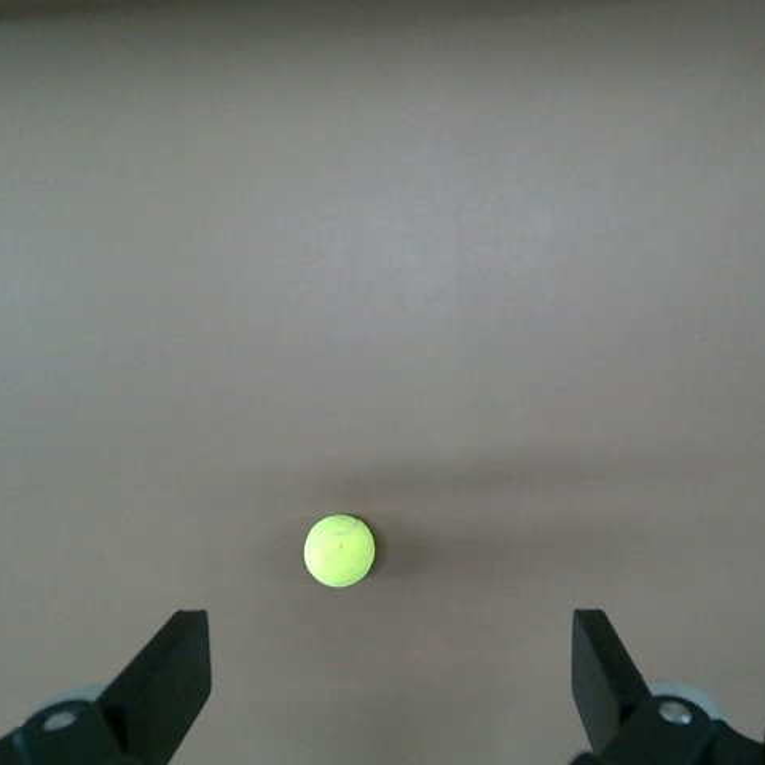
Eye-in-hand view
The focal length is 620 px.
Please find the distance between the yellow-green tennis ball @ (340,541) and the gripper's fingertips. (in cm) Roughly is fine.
The yellow-green tennis ball @ (340,541) is 42 centimetres away.

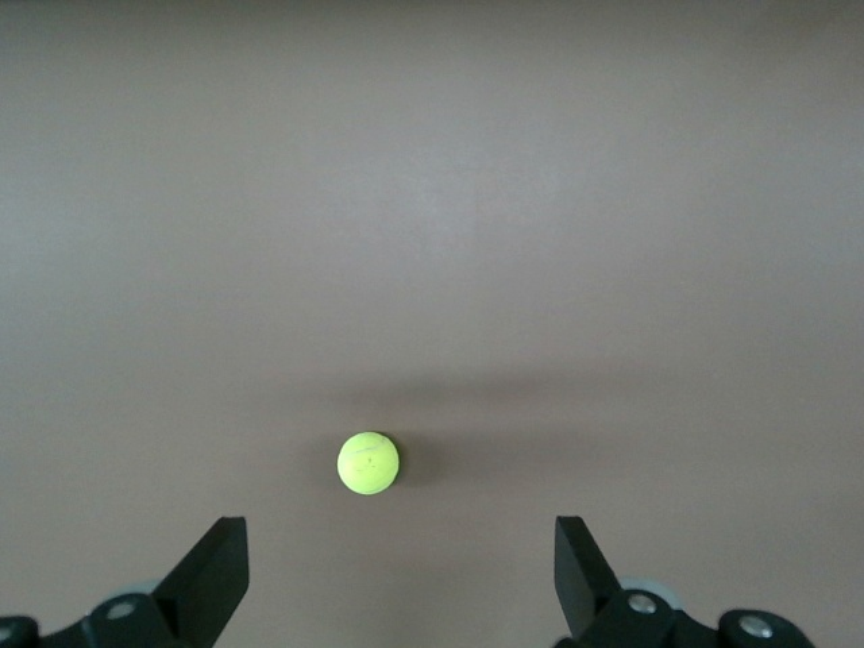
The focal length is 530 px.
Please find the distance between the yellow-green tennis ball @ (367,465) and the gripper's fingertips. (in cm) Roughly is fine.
The yellow-green tennis ball @ (367,465) is 37 centimetres away.

